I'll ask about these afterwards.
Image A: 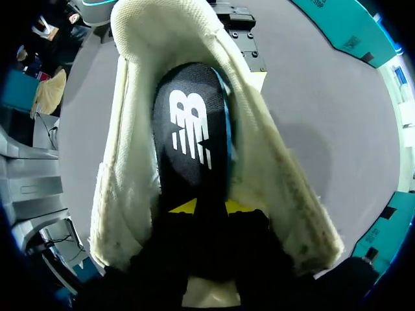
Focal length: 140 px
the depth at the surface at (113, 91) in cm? About 15.2 centimeters.
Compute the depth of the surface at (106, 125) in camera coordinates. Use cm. About 15.0 centimeters.
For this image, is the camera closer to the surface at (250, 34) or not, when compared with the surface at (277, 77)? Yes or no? Yes.
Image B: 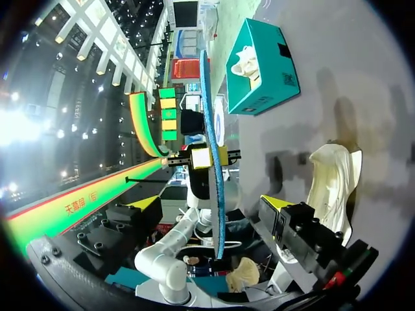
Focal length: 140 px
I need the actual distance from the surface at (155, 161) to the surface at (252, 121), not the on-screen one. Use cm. About 838.0 centimeters.
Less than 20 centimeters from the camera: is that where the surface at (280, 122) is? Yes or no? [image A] Yes.
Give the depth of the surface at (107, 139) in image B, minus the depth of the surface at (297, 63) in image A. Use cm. 511.0 centimeters.
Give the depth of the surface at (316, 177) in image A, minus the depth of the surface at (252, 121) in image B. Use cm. -58.1 centimeters.
